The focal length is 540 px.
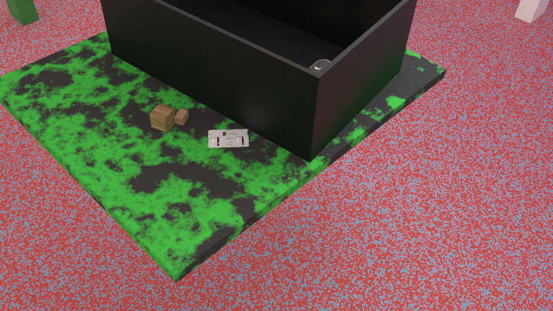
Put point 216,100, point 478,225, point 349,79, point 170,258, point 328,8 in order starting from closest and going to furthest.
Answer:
point 170,258
point 349,79
point 216,100
point 328,8
point 478,225

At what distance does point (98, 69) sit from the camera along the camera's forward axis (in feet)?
4.328

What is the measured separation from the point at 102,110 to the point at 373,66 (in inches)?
23.84

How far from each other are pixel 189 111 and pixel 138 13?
9.43 inches

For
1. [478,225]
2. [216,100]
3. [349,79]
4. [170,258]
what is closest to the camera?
[170,258]

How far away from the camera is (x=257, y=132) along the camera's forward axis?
1174 mm

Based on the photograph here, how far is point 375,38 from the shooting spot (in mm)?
1107

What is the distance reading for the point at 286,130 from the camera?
3.639ft

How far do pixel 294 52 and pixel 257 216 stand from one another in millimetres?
521

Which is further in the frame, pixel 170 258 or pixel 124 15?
pixel 124 15

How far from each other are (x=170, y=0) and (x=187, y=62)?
0.332 metres

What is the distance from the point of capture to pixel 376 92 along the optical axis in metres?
1.278

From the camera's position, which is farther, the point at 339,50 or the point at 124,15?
the point at 339,50

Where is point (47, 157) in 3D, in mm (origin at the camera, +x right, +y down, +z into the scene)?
(-935, 9, 2222)

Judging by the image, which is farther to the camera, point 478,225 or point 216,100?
point 478,225

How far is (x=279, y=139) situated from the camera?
3.744ft

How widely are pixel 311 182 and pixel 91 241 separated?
2.815ft

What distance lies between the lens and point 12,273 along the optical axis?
1.846 meters

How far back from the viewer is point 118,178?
42.48 inches

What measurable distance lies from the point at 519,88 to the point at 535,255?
0.992 metres

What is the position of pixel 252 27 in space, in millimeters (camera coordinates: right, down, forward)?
(-64, -345, 1462)

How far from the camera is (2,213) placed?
201.8 centimetres

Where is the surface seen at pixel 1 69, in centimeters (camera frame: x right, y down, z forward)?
(-132.2, -41.4, 261.4)
